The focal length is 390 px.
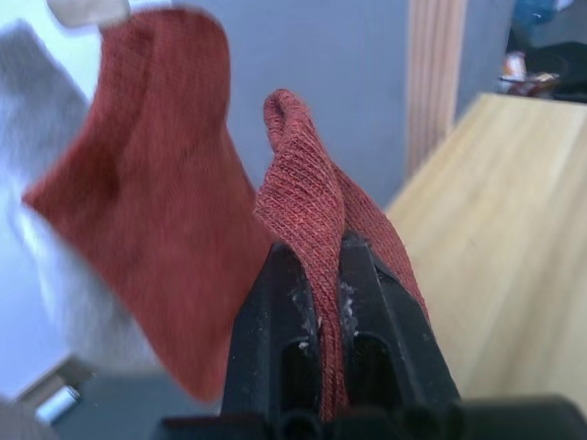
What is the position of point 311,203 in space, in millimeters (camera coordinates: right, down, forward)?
(4, -3, 75)

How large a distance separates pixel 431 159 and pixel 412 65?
0.090 meters

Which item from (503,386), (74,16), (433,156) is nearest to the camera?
(74,16)

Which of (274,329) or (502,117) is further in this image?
(502,117)

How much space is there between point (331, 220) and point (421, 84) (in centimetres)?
33.3

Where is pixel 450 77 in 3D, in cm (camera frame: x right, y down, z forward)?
(13.9, -12.6, 34.3)

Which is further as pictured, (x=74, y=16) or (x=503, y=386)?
(x=503, y=386)

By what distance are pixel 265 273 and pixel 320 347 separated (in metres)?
0.016

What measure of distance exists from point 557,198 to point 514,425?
30.0cm

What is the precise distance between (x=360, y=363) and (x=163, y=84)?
9.8 cm

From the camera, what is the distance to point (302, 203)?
75 mm

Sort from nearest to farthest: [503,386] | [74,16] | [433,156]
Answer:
1. [74,16]
2. [503,386]
3. [433,156]

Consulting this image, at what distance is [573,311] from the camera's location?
217 mm

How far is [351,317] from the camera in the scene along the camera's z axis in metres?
0.063

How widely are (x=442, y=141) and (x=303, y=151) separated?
31.8 cm

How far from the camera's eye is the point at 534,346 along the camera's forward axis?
0.668 feet

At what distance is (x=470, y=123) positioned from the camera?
0.376 metres

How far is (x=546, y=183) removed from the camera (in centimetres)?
30.4

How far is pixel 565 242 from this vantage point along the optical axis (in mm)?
256

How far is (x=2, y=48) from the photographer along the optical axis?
0.118 m

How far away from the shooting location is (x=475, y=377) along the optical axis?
0.195m

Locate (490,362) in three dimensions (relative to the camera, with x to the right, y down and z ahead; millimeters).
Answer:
(103, 74, 200)

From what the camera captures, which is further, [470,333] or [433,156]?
[433,156]
